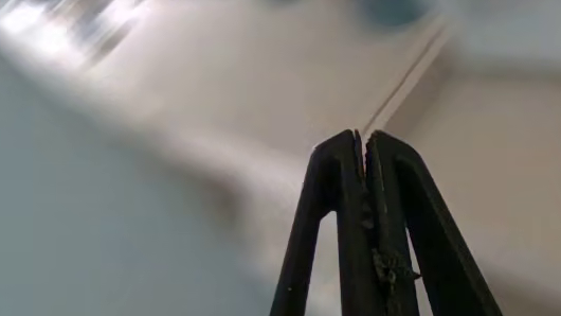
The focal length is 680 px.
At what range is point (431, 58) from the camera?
632 millimetres

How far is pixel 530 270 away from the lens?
18.24 inches

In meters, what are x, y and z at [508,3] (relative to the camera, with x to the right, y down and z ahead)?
(0.194, -0.131, 0.581)

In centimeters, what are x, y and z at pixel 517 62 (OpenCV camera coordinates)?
(20.0, -8.1, 57.4)

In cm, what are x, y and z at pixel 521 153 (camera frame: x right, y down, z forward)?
(18.9, -0.4, 52.9)

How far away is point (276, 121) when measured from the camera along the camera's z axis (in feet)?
2.533

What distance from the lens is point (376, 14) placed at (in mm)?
722

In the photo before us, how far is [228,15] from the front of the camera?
104.3 centimetres

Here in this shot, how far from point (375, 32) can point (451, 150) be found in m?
0.224

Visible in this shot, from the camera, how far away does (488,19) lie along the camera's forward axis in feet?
1.912

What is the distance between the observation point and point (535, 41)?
0.544 meters

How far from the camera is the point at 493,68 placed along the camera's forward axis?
60.1 cm

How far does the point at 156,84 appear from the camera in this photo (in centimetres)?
105.5

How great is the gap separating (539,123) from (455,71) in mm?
119
